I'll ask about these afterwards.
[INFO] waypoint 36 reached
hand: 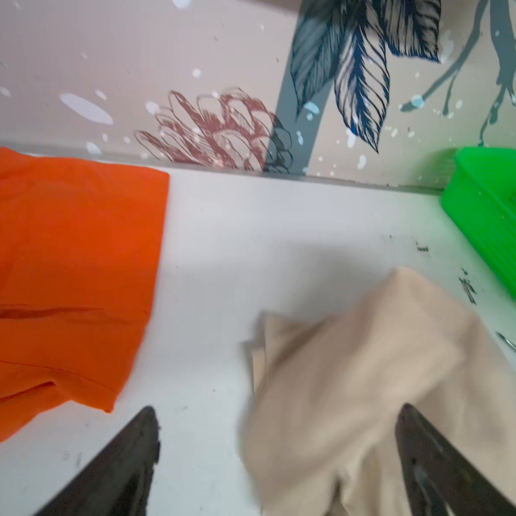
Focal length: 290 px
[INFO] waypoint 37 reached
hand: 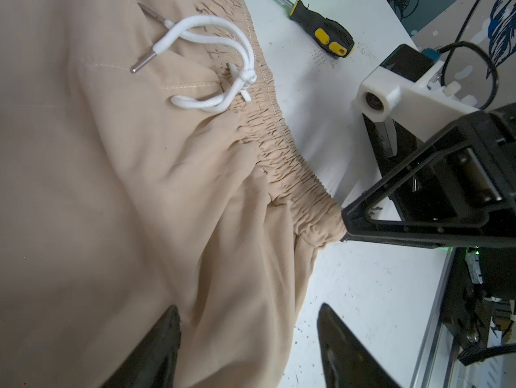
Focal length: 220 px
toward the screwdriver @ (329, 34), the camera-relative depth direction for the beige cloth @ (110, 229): farther
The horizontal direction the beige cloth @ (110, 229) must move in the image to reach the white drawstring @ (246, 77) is right.
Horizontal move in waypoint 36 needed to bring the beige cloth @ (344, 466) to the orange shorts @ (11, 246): left.
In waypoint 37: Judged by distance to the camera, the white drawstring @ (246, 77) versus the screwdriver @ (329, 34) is closer.
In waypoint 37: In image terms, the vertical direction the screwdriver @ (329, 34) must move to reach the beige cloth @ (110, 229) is down.
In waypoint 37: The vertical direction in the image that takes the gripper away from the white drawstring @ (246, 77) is down.
